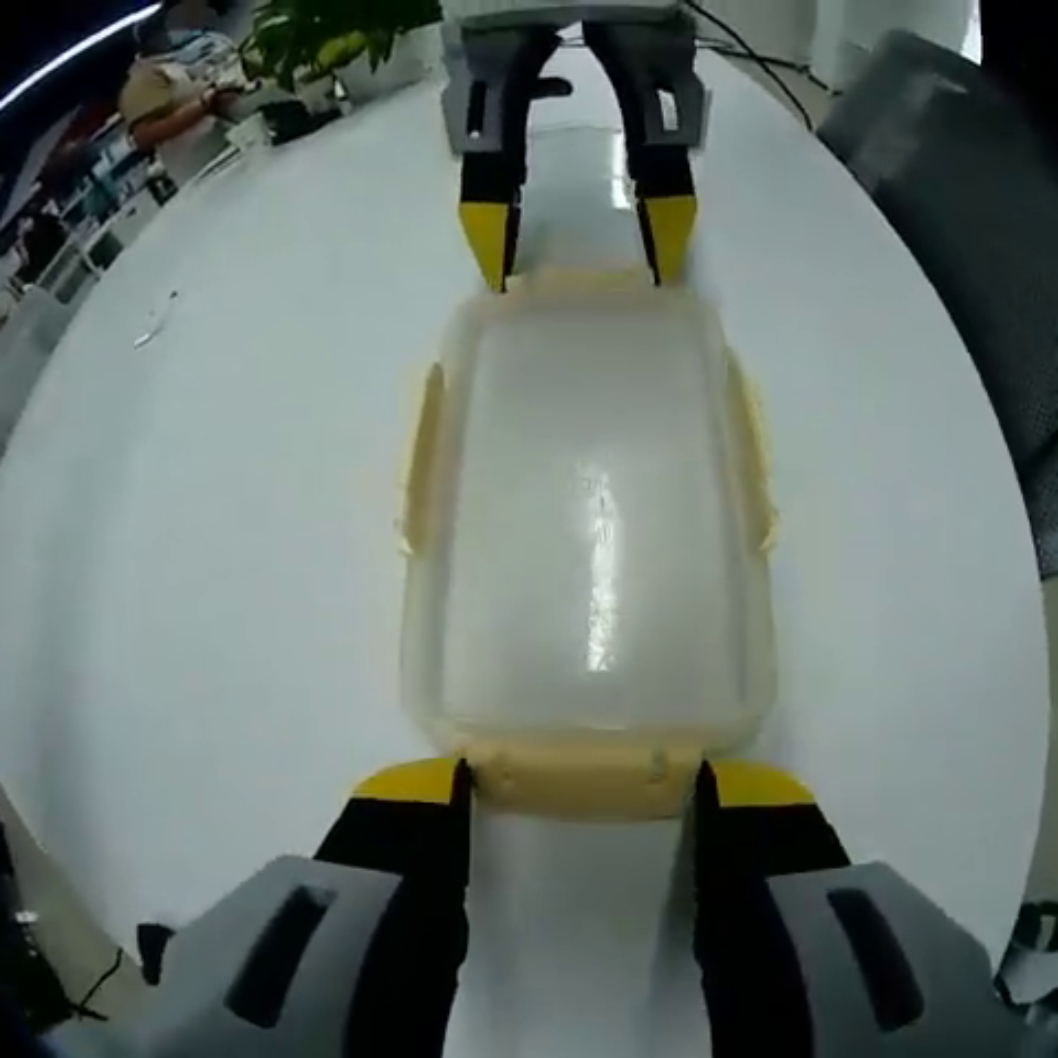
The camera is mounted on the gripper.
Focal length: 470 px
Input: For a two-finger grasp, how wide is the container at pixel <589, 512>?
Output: 11.5cm
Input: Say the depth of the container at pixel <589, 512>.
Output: 14.9cm
